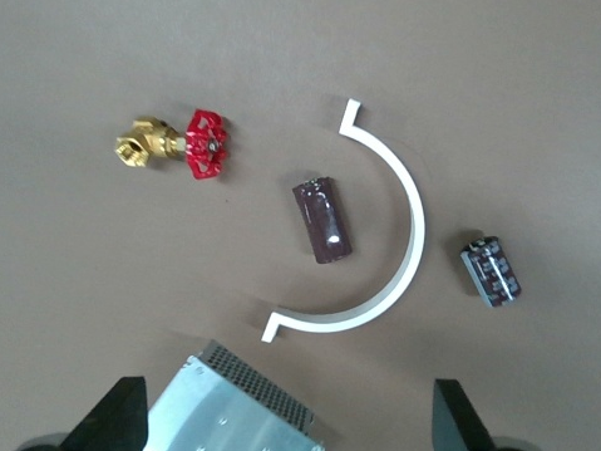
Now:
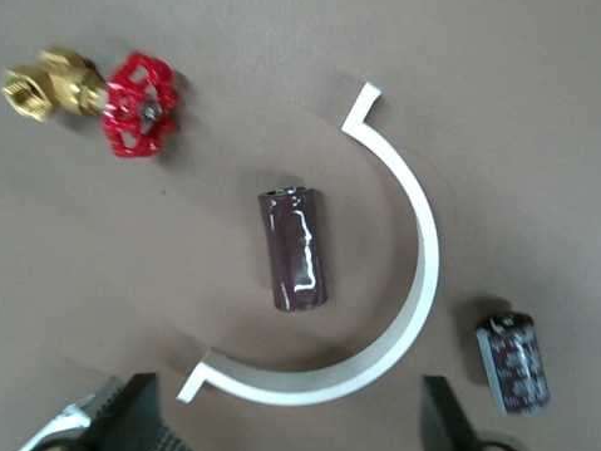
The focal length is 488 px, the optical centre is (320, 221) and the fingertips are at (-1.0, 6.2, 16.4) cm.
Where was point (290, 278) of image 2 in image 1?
[323, 240]
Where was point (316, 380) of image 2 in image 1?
[355, 310]
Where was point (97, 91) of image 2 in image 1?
[176, 139]
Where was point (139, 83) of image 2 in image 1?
[204, 128]
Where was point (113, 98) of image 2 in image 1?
[190, 141]
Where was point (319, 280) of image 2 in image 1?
[343, 237]
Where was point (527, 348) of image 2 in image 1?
[496, 257]
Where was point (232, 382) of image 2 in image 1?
[298, 322]
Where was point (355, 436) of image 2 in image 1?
[391, 349]
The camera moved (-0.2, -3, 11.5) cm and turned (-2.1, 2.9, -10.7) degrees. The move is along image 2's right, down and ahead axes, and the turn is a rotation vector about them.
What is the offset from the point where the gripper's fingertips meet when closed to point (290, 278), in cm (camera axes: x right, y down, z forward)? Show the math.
In image 1: (323, 240)
Lens distortion: small
Corrected for the turn = (323, 240) rotated by (2.1, -2.9, 10.7) degrees = (297, 220)
Shift in y = 220 - 278 = -58 px
Pixels from centre = 220 - 221 = -1 px
Depth = (focal length · move down - pixels from centre · move ahead) / shift = (488 · (-3) - (-1) · 11.5) / (-58) = (-1464 - (-11.5)) / (-58) = -1452.5 / (-58) = 25.0 cm
Right of the camera = (x - centre x) · depth / focal length = (290 - 320) · 25.0 / 488 = -1.5 cm
Down from the camera = (y - centre y) · depth / focal length = (278 - 221) · 25.0 / 488 = 2.9 cm
From the fingertips = (right, down, depth) - fingertips = (-1.5, 2.9, 25.0) - (-1.0, 6.2, 16.4) = (-0.5, -3.3, 8.6) cm
Is that point where the fingertips would close? no
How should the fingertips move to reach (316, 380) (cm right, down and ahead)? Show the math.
In image 1: (355, 310)
Lens distortion: small
Corrected for the turn = (355, 310) rotated by (2.1, -2.9, 10.7) degrees = (315, 294)
Shift in y = 294 - 380 = -86 px
Pixels from centre = 294 - 221 = 73 px
Depth = (focal length · move down - pixels from centre · move ahead) / shift = (488 · (-3) - 73 · 11.5) / (-86) = (-1464 - 839.5) / (-86) = -2303.5 / (-86) = 26.8 cm
Right of the camera = (x - centre x) · depth / focal length = (316 - 320) · 26.8 / 488 = -0.2 cm
Down from the camera = (y - centre y) · depth / focal length = (380 - 221) · 26.8 / 488 = 8.7 cm
From the fingertips = (right, down, depth) - fingertips = (-0.2, 8.7, 26.8) - (-1.0, 6.2, 16.4) = (0.8, 2.5, 10.4) cm
Is that point where the fingertips would close? no
